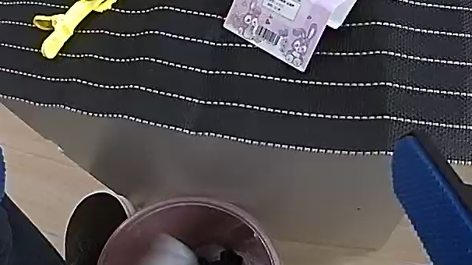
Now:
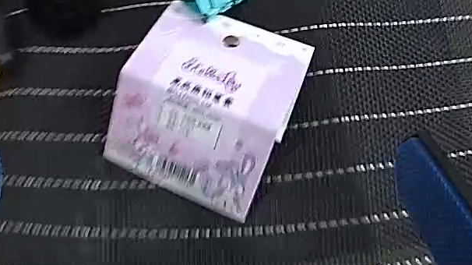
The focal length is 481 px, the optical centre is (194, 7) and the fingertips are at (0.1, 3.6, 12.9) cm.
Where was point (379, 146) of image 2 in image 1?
[400, 43]
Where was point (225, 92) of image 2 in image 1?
out of view
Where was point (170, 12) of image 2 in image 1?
out of view
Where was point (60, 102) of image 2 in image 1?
out of view
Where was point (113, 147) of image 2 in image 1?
[230, 20]
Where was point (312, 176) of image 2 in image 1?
[352, 54]
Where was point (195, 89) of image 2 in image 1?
out of view
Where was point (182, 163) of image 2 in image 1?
[272, 30]
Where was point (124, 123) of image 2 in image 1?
[240, 4]
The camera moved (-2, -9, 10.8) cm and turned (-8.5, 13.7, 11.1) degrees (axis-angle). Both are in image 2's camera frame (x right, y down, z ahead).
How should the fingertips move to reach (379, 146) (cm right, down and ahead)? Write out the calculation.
Same point in image 1: (400, 43)
Lens distortion: large, but it mostly cancels out here
Corrected for the turn = (400, 43) rotated by (8.5, -13.7, -11.1) degrees = (272, -56)
Shift in y = -56 - 146 = -202 px
Pixels from centre = -56 - 7 = -63 px
Depth = (focal length * move down - pixels from centre * move ahead) / shift = (481 * (-9) - (-63) * 10.8) / (-202) = (-4329 - (-680.4)) / (-202) = -3648.6 / (-202) = 18.1 cm
Right of the camera ≈ 7.6 cm
Down from the camera ≈ 5.7 cm
Offset = (right, down, depth) - fingertips = (7.6, 5.7, 18.1) - (0.1, 3.6, 12.9) = (7.5, 2.1, 5.2) cm
Between the fingers? no
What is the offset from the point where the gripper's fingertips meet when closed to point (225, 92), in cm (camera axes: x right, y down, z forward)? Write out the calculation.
Same point in image 1: out of view, so can't triangulate
Estimated depth ≈ 17.3 cm
Right of the camera = (x - centre x) * depth / focal length = (225 - 194) * 17.3 / 481 = 1.1 cm
Down from the camera = (y - centre y) * depth / focal length = (92 - 7) * 17.3 / 481 = 3.1 cm
Offset = (right, down, depth) - fingertips = (1.1, 3.1, 17.3) - (0.1, 3.6, 12.9) = (1.0, -0.5, 4.4) cm
Between the fingers? no
